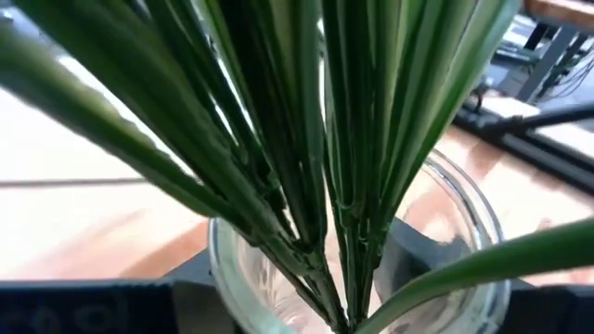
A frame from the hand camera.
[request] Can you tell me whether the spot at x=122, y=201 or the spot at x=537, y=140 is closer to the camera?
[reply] Comparing the spot at x=122, y=201 with the spot at x=537, y=140, the nearer to the camera is the spot at x=122, y=201.
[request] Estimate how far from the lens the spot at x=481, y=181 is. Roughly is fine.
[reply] In this image, the depth of the spot at x=481, y=181 is roughly 471 mm.
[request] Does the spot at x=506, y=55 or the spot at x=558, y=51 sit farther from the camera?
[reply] Of the spot at x=506, y=55 and the spot at x=558, y=51, the one farther from the camera is the spot at x=506, y=55.
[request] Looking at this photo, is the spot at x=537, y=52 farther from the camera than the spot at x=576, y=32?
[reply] Yep
